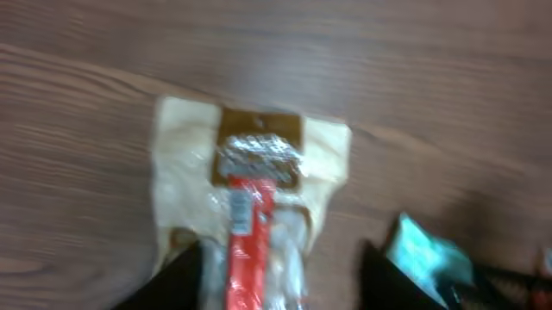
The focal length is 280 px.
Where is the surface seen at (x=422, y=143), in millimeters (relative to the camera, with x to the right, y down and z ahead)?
(132, -12, 255)

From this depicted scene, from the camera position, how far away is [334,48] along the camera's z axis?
0.759ft

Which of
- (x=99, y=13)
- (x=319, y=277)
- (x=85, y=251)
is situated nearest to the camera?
(x=99, y=13)

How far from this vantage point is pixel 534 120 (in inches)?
10.56

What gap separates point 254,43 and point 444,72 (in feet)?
0.560

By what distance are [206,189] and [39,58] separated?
0.155 m

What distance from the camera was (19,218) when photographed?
215 mm

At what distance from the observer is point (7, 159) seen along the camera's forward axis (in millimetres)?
208

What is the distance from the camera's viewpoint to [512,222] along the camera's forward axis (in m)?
0.281

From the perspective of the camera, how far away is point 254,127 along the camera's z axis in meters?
0.220

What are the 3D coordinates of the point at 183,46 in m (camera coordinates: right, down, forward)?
(-0.072, -0.085, 0.214)

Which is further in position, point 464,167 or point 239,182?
point 464,167

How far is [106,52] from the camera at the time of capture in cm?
20.7

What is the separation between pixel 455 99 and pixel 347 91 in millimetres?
105

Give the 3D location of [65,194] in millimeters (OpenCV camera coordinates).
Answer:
(-166, 30, 217)

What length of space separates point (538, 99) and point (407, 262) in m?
0.202

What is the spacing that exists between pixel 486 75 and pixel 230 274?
11.15 inches

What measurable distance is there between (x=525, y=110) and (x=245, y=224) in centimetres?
28.4

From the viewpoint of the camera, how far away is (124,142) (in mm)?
218

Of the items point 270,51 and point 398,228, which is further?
point 398,228

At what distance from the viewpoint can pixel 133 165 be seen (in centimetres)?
22.1

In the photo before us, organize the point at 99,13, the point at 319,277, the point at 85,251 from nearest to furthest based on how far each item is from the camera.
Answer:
the point at 99,13 < the point at 85,251 < the point at 319,277

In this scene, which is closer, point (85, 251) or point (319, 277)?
point (85, 251)
